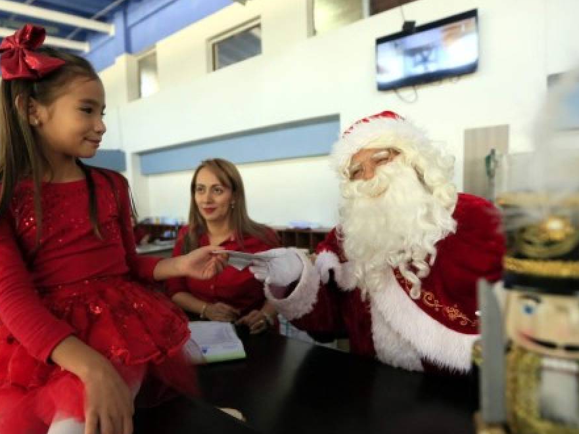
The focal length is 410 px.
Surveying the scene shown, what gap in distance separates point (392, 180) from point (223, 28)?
4585 mm

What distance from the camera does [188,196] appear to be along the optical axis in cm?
635

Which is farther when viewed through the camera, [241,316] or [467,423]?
[241,316]

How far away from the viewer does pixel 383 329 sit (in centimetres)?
129

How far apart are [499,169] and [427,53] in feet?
11.4

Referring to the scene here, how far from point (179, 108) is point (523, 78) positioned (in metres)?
4.24

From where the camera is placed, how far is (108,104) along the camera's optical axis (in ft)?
23.1

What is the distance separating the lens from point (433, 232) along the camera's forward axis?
1243 mm

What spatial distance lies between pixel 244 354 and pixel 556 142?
3.26 ft

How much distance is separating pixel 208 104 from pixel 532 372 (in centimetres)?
551

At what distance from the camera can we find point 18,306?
2.17ft

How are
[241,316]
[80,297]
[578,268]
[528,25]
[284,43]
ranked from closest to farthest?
1. [578,268]
2. [80,297]
3. [241,316]
4. [528,25]
5. [284,43]

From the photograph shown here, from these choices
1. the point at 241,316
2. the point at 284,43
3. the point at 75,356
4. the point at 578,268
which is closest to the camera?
the point at 578,268

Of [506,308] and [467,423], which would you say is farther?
[467,423]

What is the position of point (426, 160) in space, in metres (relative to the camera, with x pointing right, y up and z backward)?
(0.43, 0.18, -1.35)

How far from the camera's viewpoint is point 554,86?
285 mm

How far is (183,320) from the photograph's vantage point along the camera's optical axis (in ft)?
3.02

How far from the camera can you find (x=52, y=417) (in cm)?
63

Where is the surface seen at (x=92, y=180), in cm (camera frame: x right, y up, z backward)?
(-47, 9, -93)

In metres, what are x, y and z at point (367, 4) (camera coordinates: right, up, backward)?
(0.71, 1.99, -4.01)

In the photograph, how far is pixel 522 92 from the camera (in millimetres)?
3103

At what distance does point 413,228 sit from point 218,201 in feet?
3.56

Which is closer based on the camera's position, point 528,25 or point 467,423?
point 467,423
